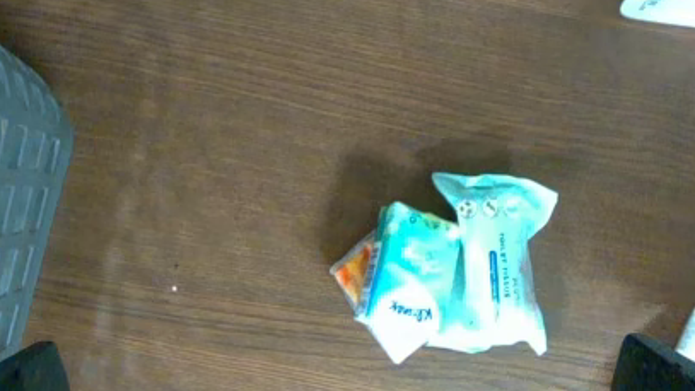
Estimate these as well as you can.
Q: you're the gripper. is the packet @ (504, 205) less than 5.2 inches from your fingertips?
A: No
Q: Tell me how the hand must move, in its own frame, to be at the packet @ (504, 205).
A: Right: 4.0 inches, down: 4.0 inches and forward: 9.3 inches
